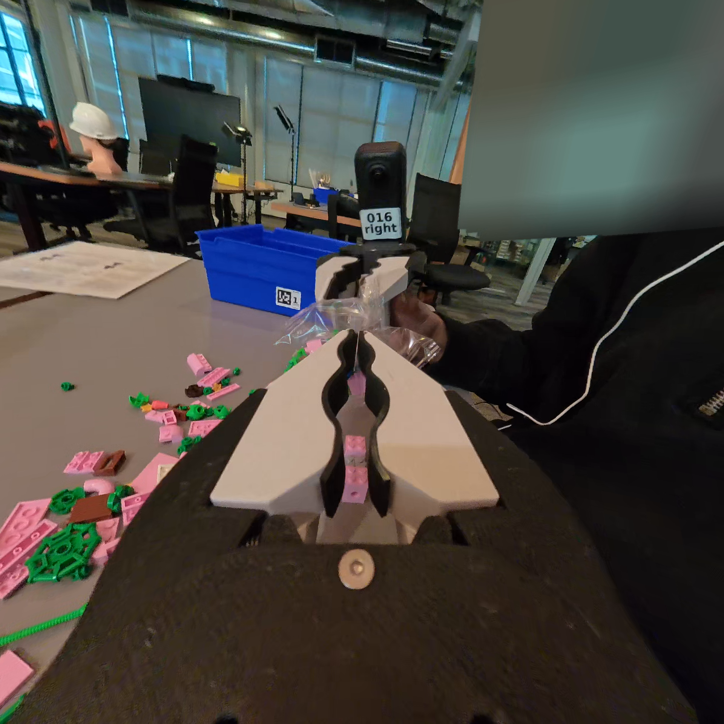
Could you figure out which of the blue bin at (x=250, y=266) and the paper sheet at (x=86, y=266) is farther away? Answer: paper sheet
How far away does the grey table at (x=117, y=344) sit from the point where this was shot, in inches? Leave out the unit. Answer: 13.5
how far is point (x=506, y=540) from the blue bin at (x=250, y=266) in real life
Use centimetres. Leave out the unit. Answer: 47.7
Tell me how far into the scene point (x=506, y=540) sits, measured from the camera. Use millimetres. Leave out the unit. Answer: 58
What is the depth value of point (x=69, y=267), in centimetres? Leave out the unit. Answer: 51.5
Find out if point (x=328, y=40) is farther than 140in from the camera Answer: yes
